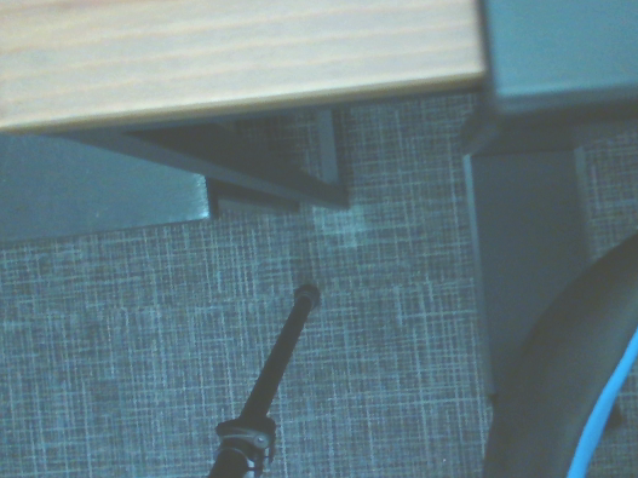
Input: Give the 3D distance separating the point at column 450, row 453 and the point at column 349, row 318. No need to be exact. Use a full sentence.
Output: In the real scene, the point at column 450, row 453 and the point at column 349, row 318 are separated by 21cm, point to point.
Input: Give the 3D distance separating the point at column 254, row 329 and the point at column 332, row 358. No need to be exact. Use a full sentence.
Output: In the real scene, the point at column 254, row 329 and the point at column 332, row 358 are separated by 11cm, point to point.
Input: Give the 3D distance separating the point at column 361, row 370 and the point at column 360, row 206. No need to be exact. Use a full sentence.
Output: In the real scene, the point at column 361, row 370 and the point at column 360, row 206 are separated by 21cm, point to point.
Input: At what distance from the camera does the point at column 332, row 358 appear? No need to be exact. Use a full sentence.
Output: The point at column 332, row 358 sits 95cm from the camera.
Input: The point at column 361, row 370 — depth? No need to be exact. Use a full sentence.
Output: The point at column 361, row 370 sits 95cm from the camera.
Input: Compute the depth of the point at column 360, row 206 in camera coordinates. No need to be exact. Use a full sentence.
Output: The distance from the camera to the point at column 360, row 206 is 93cm.
